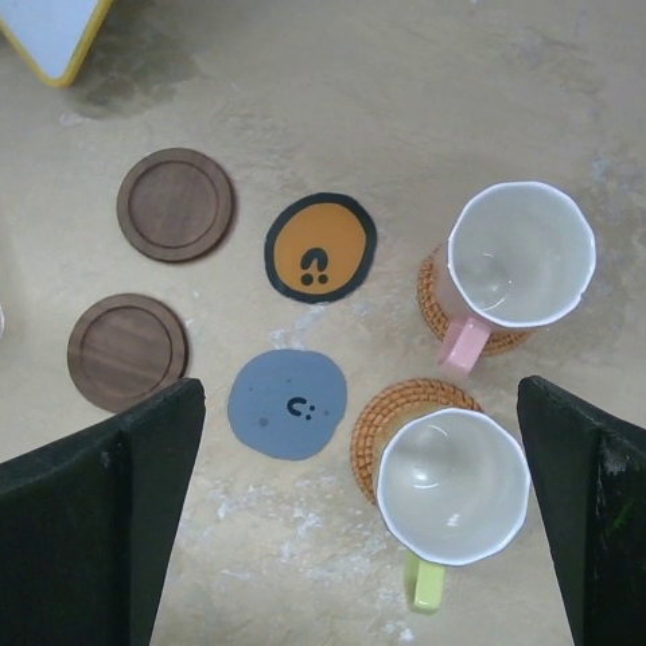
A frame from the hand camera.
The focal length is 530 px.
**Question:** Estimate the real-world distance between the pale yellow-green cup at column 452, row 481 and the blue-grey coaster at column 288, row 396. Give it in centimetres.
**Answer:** roughly 13.5 centimetres

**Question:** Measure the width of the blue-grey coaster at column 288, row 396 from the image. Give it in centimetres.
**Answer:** roughly 8.3 centimetres

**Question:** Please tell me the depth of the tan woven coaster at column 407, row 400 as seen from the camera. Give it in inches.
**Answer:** roughly 15.6 inches

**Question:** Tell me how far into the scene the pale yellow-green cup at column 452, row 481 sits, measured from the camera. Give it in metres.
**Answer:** roughly 0.377 metres

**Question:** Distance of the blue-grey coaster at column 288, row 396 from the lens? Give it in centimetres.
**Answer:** roughly 39.9 centimetres

